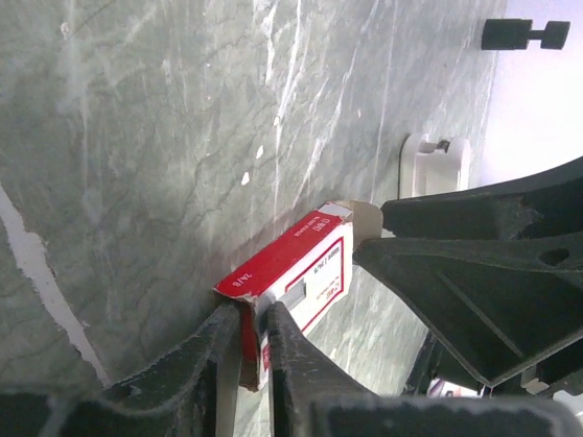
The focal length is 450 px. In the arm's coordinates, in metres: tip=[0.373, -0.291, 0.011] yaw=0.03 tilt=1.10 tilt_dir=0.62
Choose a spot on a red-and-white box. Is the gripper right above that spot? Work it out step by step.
Red-and-white box: pixel (300, 261)
Going straight down, the gripper lands at: (232, 299)
Error right in the picture ~ 0.019 m
Error up in the picture ~ 0.010 m
Picture right, in the arm's axes = (cos(yaw), sin(yaw)) = (cos(0.03), sin(0.03)) = (1.000, 0.030)
Picture up, in the arm's axes = (-sin(yaw), cos(yaw)) = (-0.030, 1.000)
Move = error right * picture right + error up * picture up = 0.019 * (1.000, 0.030) + 0.010 * (-0.030, 1.000) = (0.019, 0.011) m
New position = tip + move = (0.373, -0.291) + (0.019, 0.011) = (0.392, -0.280) m
Length of the move = sqrt(0.019**2 + 0.011**2) = 0.022 m
Lined up (within 0.02 m)? 0.022 >= 0.02, so no
